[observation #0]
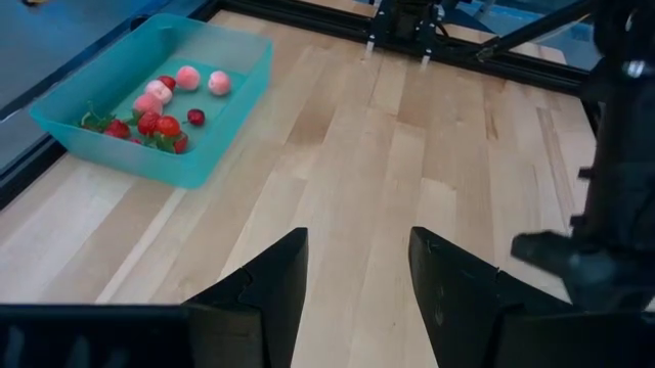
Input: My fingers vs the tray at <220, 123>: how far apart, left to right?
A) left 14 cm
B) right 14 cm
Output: A
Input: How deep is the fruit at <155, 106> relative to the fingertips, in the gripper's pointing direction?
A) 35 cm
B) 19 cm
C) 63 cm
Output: A
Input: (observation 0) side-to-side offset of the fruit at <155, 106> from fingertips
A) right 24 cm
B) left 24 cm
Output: B
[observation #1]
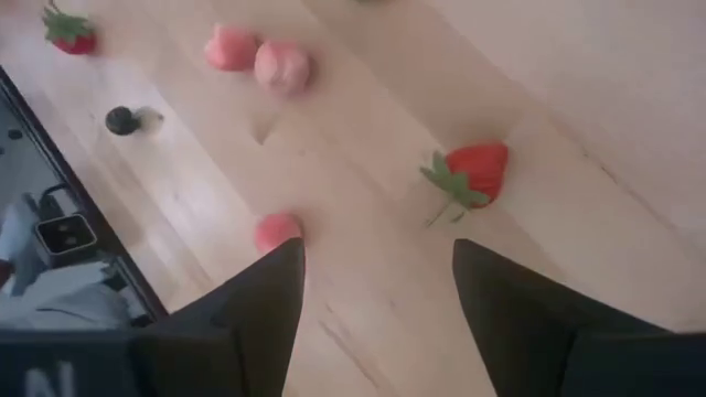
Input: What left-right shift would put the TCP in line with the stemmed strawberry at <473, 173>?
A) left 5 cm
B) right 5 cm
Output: B
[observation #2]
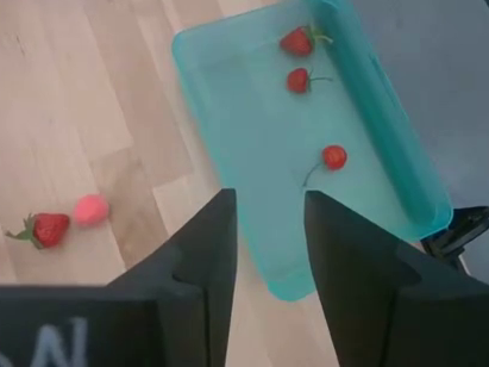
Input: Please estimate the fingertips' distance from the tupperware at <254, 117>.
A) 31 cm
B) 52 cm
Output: A
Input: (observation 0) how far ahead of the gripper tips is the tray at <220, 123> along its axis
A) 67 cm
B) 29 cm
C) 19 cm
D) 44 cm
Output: B
